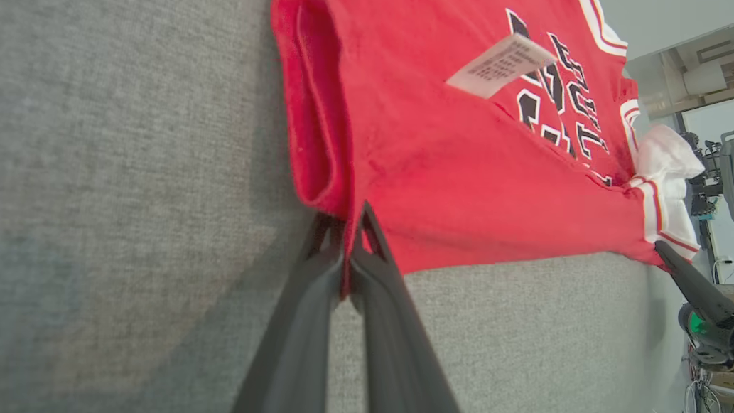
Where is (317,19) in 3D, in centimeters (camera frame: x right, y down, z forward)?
(-1.5, -5.9, 10.6)

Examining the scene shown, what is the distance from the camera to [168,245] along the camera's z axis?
7.8cm

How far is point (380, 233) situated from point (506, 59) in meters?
0.092

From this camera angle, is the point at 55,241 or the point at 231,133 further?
the point at 231,133

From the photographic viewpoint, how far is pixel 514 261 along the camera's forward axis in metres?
0.178

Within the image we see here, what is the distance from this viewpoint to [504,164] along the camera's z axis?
0.558 feet

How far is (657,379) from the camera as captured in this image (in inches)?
15.53

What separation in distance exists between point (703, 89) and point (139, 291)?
4.631 m

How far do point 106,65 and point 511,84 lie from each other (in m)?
0.185

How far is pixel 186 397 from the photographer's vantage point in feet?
0.259

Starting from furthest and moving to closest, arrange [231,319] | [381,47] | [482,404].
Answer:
[482,404]
[381,47]
[231,319]

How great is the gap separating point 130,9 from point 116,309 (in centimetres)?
7.1

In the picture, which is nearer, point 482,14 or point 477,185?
point 477,185

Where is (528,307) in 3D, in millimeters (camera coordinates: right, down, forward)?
(80, 50, 183)

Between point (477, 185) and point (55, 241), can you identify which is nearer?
point (55, 241)

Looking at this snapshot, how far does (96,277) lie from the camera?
0.068 metres

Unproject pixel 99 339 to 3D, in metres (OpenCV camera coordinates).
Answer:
(-0.056, 0.028, 0.068)

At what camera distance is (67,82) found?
67mm

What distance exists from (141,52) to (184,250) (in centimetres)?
4.9

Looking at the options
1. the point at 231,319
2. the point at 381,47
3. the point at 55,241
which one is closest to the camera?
the point at 55,241

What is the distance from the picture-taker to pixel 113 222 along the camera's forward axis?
0.233 ft

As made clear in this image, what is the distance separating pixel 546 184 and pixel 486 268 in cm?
7.1

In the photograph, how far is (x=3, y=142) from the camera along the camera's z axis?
59mm
